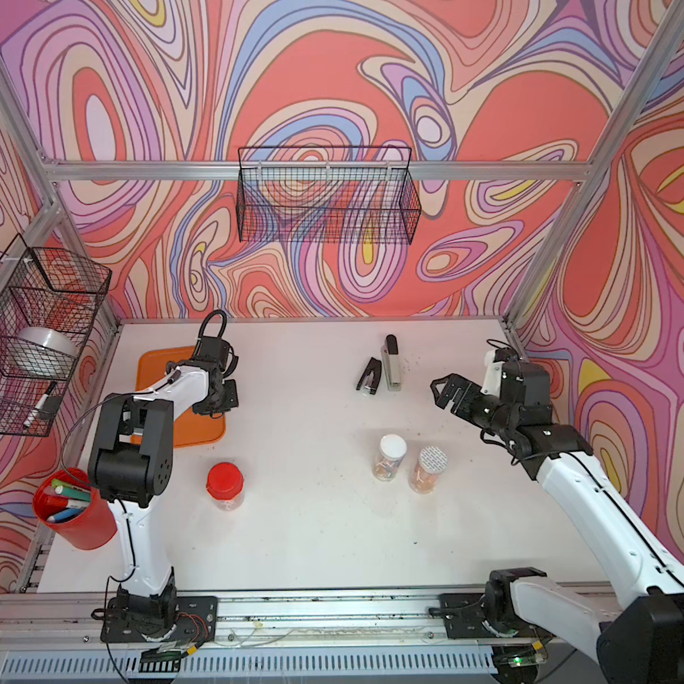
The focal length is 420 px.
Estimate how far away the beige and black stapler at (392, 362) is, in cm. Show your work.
Endpoints: (388, 334), (396, 391)
Actual span ≈ 15.4 cm
Span in the image = sqrt((396 - 388)^2 + (391 - 334)^2) = 58 px
Depth = focal length * actual span / span in the image = 420 * 15.4 / 58 = 111.5 cm
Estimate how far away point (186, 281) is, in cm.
116.5
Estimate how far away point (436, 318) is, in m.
1.265
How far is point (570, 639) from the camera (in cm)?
52.8
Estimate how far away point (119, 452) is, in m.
0.544
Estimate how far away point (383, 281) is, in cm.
117.6
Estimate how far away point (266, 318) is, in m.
1.262
